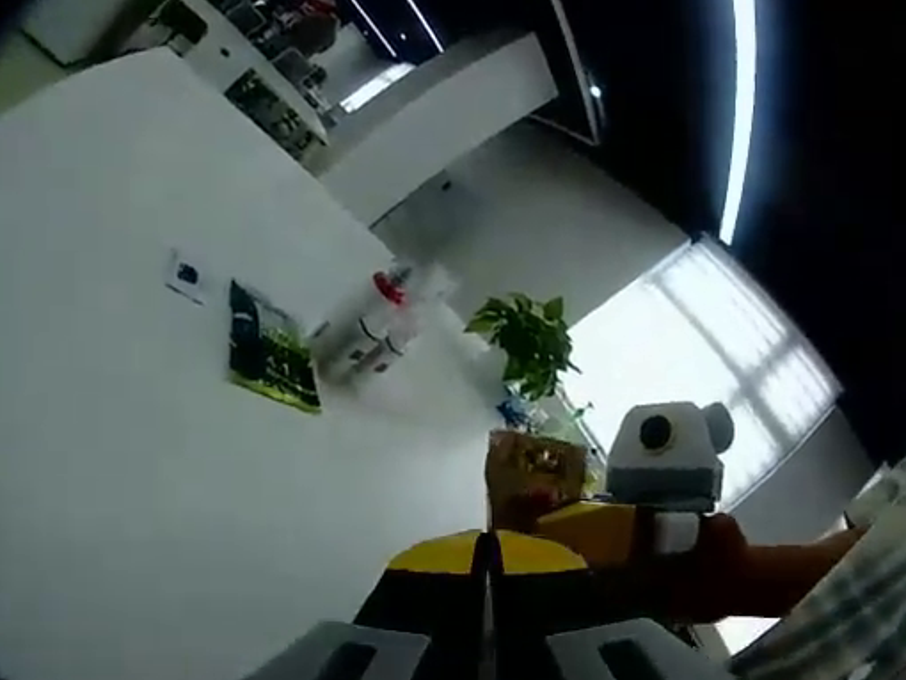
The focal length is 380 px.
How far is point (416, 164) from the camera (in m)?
2.77
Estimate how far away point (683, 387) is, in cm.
237.4
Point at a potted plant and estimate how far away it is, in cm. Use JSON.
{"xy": [530, 329], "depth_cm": 119.9}
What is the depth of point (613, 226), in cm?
291.1
